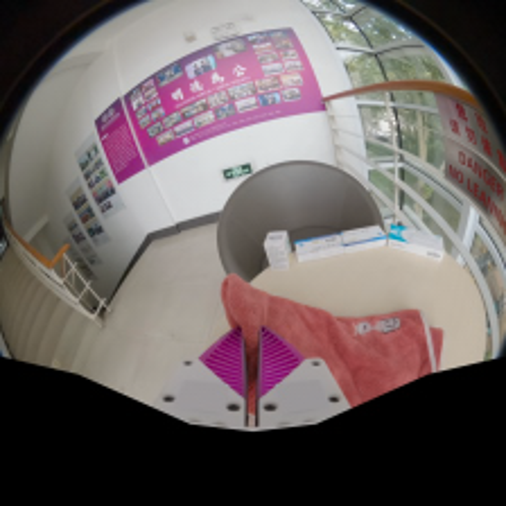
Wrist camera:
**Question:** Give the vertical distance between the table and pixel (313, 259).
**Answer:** Roughly 0.000 m.

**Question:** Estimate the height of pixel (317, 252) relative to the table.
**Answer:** Roughly 0.016 m.

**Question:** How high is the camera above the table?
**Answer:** Roughly 0.301 m.

